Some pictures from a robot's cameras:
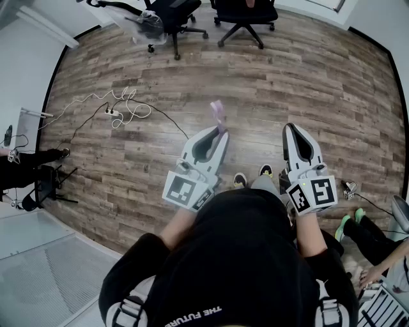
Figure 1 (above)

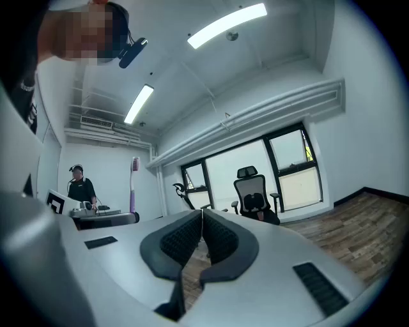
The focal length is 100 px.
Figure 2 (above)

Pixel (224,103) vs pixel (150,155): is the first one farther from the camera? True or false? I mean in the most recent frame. false
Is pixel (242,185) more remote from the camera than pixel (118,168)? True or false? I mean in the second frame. false
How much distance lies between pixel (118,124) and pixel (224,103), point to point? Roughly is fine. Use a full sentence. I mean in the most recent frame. Taking depth into account, pixel (118,124) and pixel (224,103) are 10 ft apart.
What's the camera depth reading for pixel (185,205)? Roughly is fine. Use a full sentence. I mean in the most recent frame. Seen from the camera, pixel (185,205) lies at a depth of 10 ft.
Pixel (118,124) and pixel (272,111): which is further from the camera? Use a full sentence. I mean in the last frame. Looking at pixel (118,124) and pixel (272,111), the one further back is pixel (118,124).
